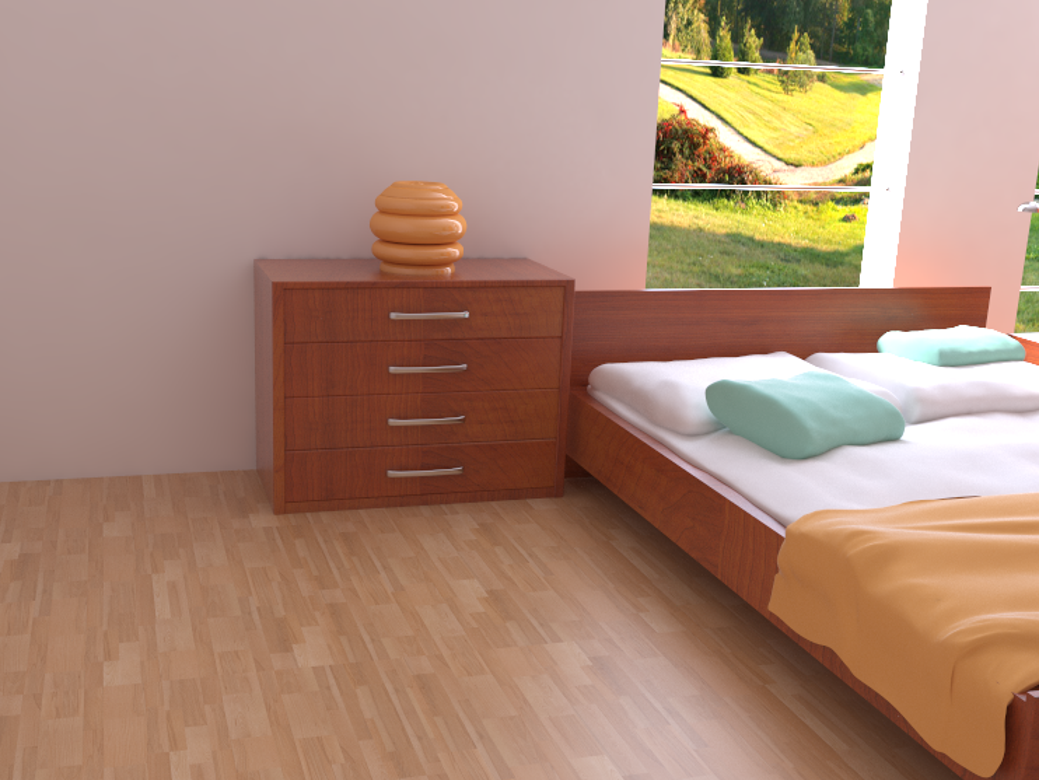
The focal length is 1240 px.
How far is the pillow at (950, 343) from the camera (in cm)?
367.0
